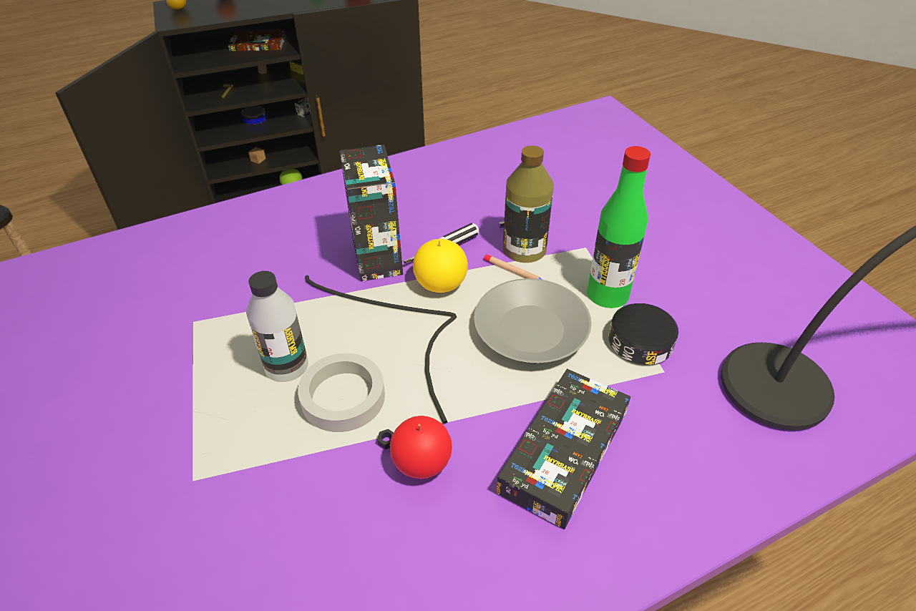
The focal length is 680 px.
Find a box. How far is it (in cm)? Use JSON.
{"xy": [563, 448], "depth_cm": 74.2}
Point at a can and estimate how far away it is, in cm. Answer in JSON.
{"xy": [642, 333], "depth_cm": 86.1}
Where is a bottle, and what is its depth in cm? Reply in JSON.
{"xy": [620, 234], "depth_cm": 85.1}
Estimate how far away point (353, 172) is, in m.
0.896
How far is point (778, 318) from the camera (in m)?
0.928
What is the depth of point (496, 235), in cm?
105.7
